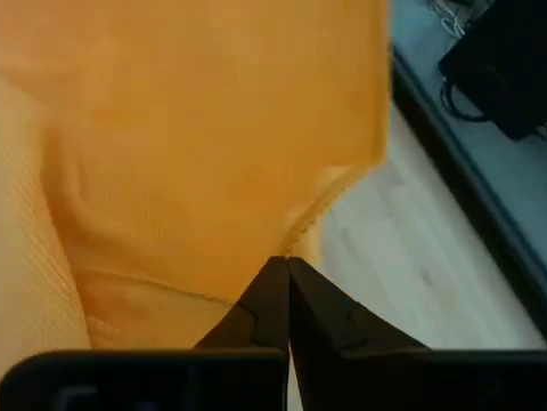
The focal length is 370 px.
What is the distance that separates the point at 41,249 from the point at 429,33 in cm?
251.6

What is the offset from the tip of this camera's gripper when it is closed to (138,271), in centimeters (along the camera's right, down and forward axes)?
(-6.7, 1.0, 5.5)

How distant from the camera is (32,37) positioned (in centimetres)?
20.3

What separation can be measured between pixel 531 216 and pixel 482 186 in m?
1.780

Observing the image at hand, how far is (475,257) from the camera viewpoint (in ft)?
0.840

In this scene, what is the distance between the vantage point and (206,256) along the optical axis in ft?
0.576

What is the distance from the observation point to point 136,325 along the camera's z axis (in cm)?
15.4

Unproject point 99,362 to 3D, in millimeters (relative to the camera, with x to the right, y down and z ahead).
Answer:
(-16, 15, 34)

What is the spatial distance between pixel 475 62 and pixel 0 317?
218.7 cm

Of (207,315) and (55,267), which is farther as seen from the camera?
(207,315)

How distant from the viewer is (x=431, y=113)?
28.9 cm

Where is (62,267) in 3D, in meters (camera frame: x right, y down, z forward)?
(-0.080, 0.023, 0.135)

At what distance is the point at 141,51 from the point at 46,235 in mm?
127

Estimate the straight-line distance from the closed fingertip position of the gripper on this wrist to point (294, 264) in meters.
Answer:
0.010

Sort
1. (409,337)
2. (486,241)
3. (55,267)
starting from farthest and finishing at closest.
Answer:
1. (486,241)
2. (55,267)
3. (409,337)

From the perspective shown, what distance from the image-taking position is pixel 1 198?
13.6 cm

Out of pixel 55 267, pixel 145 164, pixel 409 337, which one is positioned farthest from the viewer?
pixel 145 164

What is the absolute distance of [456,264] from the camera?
0.808 feet

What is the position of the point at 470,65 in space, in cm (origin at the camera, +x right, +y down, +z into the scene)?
(97.9, -69.7, 188.6)

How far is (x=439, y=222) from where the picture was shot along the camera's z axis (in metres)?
0.260

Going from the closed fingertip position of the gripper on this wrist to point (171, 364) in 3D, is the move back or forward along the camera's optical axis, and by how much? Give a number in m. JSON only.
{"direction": "back", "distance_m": 0.075}

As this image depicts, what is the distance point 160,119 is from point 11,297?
0.115m

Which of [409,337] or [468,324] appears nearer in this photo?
[409,337]

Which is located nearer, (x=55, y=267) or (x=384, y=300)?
(x=55, y=267)

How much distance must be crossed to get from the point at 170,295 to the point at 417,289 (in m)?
0.145

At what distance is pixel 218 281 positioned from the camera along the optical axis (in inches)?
6.77

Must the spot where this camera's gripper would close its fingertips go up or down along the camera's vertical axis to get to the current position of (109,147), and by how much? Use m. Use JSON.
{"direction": "up", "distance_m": 0.049}
